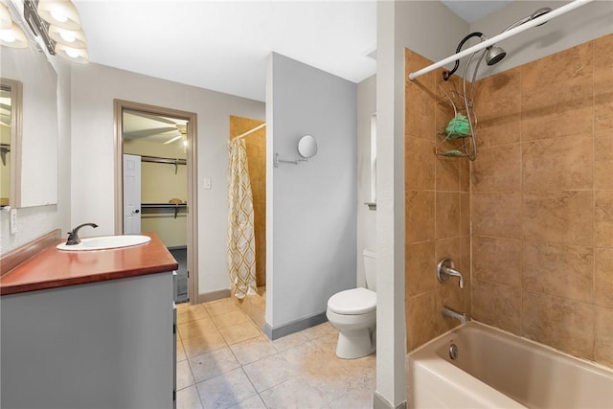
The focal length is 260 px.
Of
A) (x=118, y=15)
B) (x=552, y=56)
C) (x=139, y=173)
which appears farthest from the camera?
(x=139, y=173)

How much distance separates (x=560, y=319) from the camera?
1.35 meters

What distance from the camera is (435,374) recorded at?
1.20 meters

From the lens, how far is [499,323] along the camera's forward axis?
5.18 ft

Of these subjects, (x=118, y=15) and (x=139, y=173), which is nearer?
(x=118, y=15)

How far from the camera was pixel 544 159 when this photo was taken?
141 cm

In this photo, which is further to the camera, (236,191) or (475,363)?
(236,191)

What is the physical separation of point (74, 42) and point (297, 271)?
6.77ft

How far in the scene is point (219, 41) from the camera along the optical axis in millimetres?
1957

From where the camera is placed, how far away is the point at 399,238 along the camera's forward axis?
130 centimetres

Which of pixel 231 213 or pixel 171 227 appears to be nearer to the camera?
pixel 231 213

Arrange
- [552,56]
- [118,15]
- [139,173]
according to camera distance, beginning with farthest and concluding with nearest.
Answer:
[139,173] > [118,15] > [552,56]

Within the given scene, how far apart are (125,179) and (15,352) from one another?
4762mm

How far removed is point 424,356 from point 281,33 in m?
2.23

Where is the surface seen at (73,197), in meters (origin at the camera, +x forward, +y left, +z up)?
(2.15, 1.94, 0.06)

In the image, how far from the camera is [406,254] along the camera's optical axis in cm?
133

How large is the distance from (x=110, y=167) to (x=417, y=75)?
255 centimetres

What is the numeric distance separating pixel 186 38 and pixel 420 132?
1.81m

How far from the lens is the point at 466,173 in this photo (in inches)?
66.8

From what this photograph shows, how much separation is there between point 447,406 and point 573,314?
823mm

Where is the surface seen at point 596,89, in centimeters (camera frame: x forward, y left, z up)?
(124, -139, 55)

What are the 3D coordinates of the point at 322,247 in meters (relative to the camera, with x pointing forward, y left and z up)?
(2.38, -0.15, -0.40)

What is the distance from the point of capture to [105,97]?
2301mm
